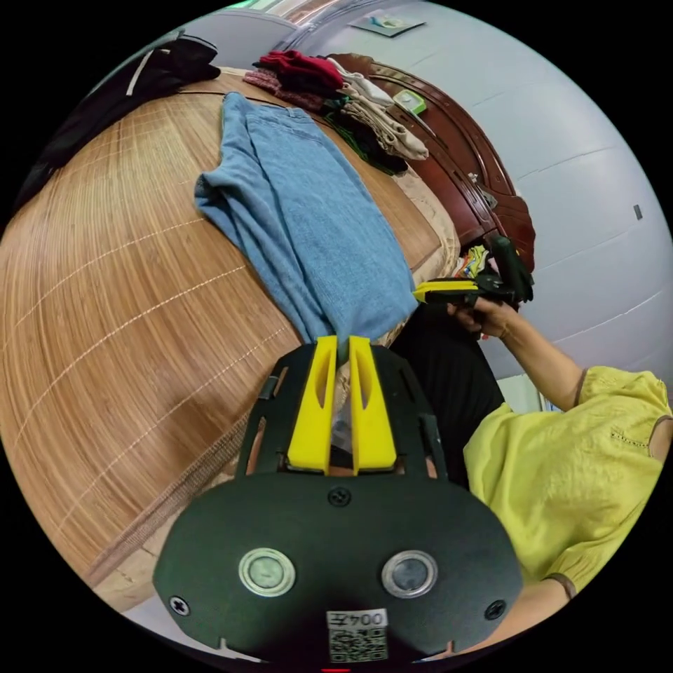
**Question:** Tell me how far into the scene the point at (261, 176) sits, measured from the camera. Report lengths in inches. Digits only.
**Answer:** 8.3

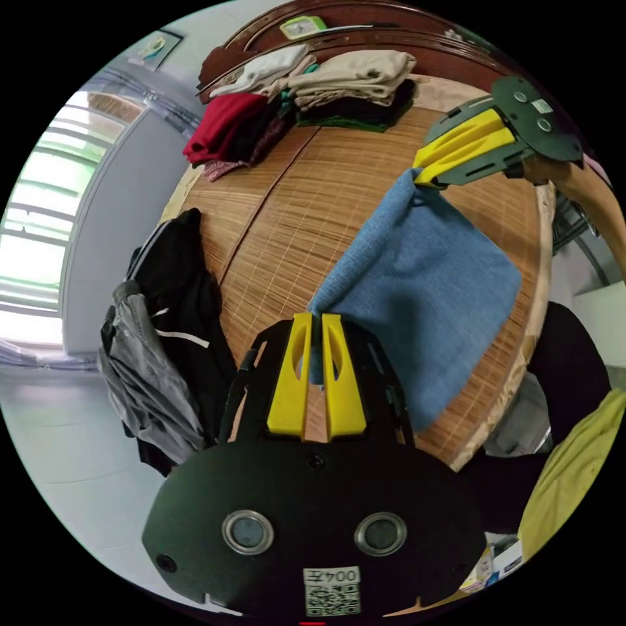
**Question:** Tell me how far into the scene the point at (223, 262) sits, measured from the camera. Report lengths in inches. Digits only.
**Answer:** 23.2

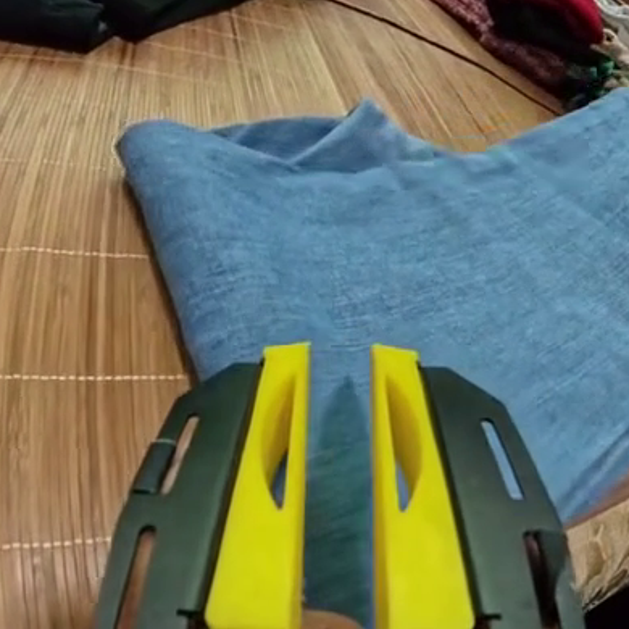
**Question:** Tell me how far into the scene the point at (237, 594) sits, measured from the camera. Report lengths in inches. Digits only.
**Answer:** 2.4

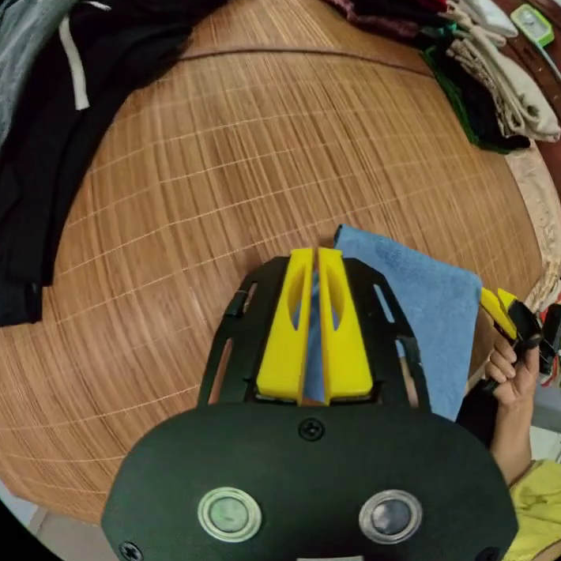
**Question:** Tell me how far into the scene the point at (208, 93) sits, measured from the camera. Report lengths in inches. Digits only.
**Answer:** 11.4

